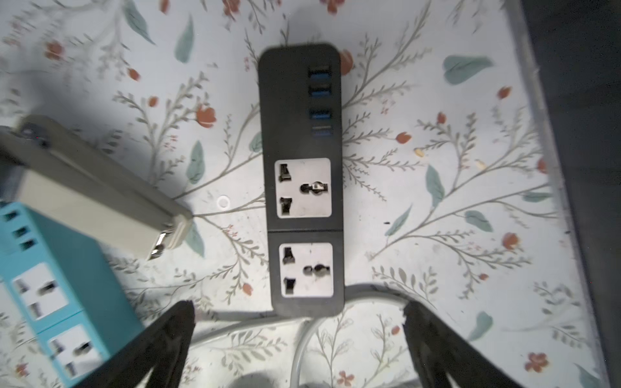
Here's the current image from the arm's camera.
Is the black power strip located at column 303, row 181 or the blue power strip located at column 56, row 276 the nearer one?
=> the black power strip
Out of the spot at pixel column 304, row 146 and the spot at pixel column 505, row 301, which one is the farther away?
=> the spot at pixel column 505, row 301
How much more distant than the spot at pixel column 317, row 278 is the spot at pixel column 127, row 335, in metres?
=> 0.034 meters
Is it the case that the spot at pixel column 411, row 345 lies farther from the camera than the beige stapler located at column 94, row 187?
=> nope
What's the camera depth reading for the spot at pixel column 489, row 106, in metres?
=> 0.148 meters
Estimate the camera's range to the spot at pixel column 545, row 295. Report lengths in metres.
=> 0.160 meters
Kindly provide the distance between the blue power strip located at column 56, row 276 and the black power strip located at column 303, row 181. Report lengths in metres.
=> 0.188 meters
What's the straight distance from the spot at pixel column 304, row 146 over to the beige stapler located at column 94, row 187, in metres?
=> 0.138 meters
